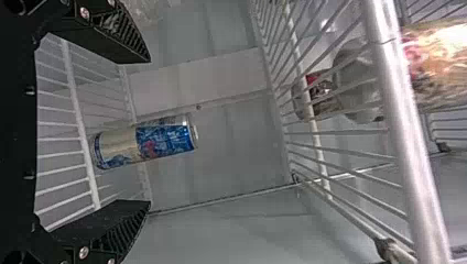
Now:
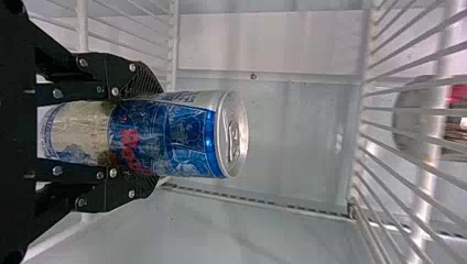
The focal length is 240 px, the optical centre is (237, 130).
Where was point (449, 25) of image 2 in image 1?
[295, 51]
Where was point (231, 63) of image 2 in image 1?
[180, 101]
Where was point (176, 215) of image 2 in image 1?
[172, 224]
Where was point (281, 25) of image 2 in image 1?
[208, 67]
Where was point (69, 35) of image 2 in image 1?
hidden
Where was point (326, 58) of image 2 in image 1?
[245, 82]
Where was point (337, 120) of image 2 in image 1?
[266, 121]
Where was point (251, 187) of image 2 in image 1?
[221, 191]
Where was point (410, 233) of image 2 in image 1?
[317, 157]
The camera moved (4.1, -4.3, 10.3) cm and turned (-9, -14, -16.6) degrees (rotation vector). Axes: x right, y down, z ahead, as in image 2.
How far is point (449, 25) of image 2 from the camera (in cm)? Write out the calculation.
Same point in image 1: (295, 51)
Lens distortion: small
With the camera's turn undone = (295, 51) rotated by (9, 14, 16.6) degrees = (399, 29)
Shift in x = 399 − 449 = -50 px
Pixels from centre = 399 − 237 = 162 px
Depth = (focal length × move right − pixels from centre × move ahead) ÷ shift = (240 × 4.1 − 162 × 10.3) ÷ (-50) = (984 − 1668.6) ÷ (-50) = -684.6 ÷ (-50) = 13.7 cm
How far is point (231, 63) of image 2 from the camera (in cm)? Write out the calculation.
Same point in image 1: (180, 101)
Lens distortion: small
With the camera's turn undone = (180, 101) rotated by (9, 14, 16.6) degrees = (254, 56)
Shift in x = 254 − 231 = 23 px
Pixels from centre = 254 − 237 = 17 px
Depth = (focal length × move right − pixels from centre × move ahead) ÷ shift = (240 × 4.1 − 17 × 10.3) ÷ 23 = (984 − 175.1) ÷ 23 = 808.9 ÷ 23 = 35.2 cm
